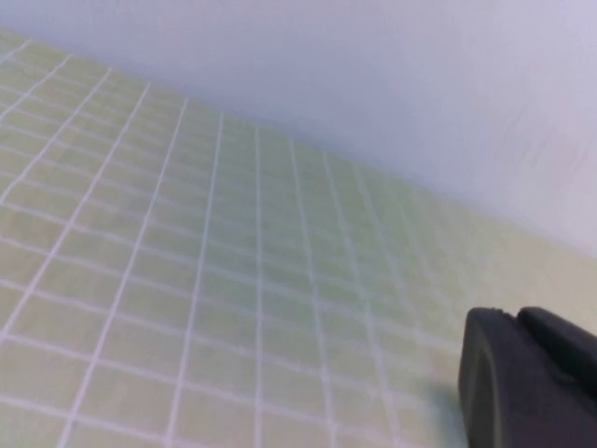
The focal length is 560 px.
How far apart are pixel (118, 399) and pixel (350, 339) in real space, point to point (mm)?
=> 190 millimeters.
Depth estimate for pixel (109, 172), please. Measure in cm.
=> 48.2 centimeters.
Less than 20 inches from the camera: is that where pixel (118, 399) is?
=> Yep.
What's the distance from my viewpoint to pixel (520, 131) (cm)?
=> 79.5 centimeters.
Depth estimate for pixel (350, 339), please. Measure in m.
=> 0.427 meters.
